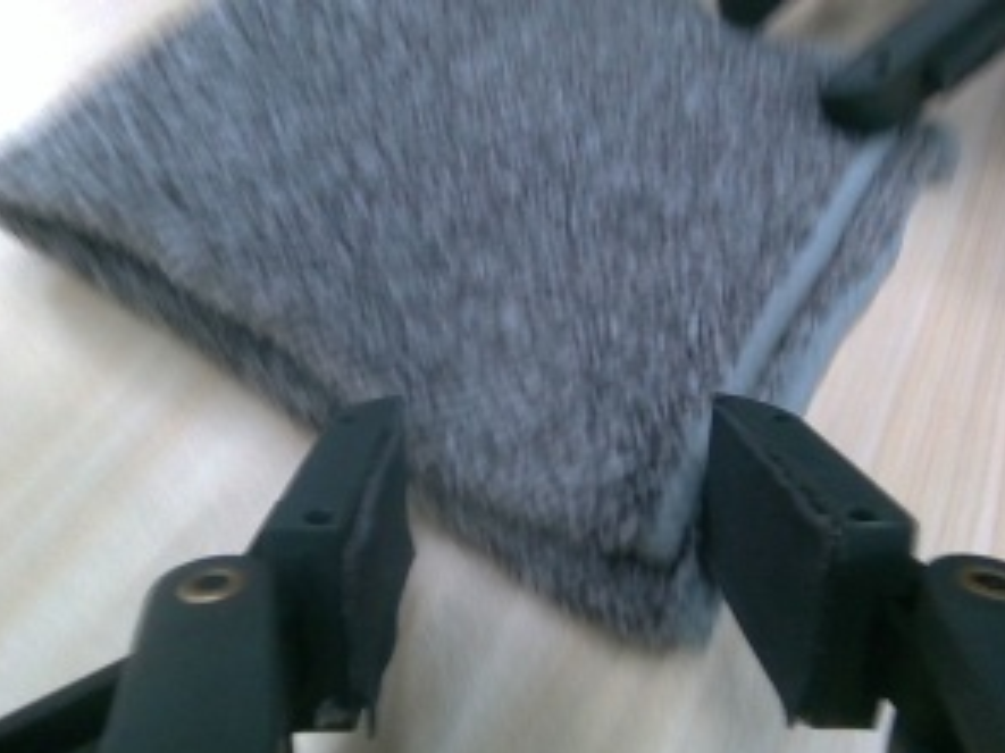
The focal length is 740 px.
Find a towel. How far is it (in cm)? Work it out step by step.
Position in the image: (516, 212)
Endpoints: (138, 51), (810, 390)
Size in the image = sqrt((810 - 138)^2 + (390 - 51)^2) = 753 px
Real size ≈ 12.9 cm
Distance = focal length * real size / size in the image = 740 * 12.9 / 753 = 12.7 cm
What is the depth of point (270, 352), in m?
0.102
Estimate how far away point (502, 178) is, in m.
0.124
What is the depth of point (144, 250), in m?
0.104
